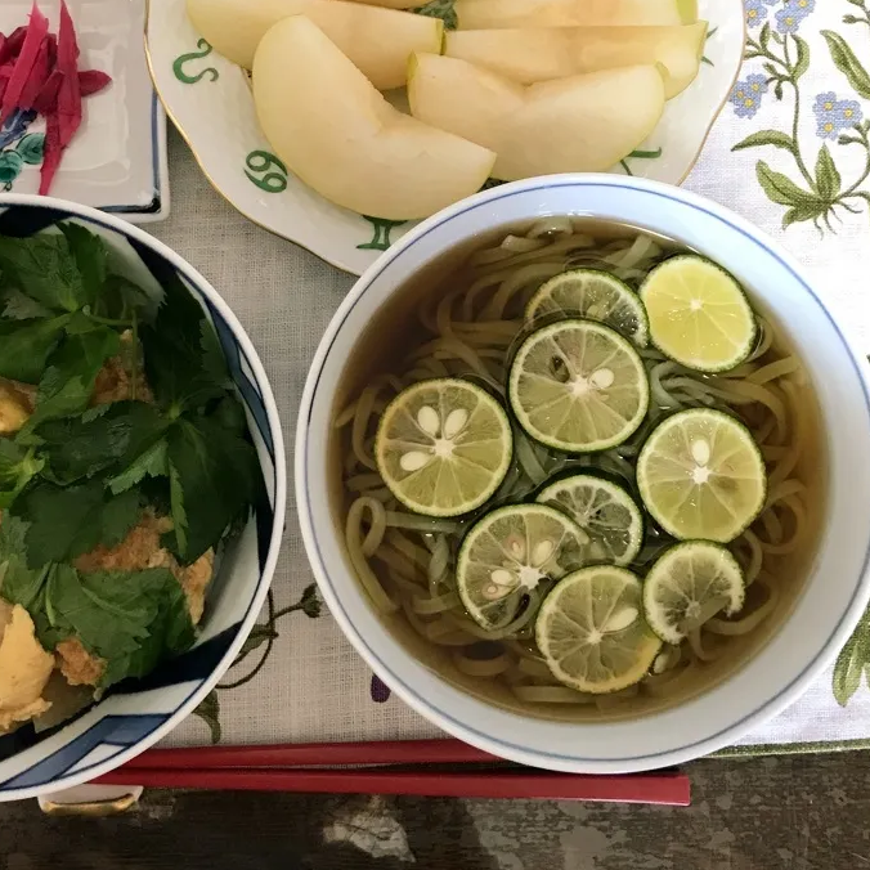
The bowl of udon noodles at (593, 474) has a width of 16 centimeters.
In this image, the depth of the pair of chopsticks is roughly 41 centimeters.
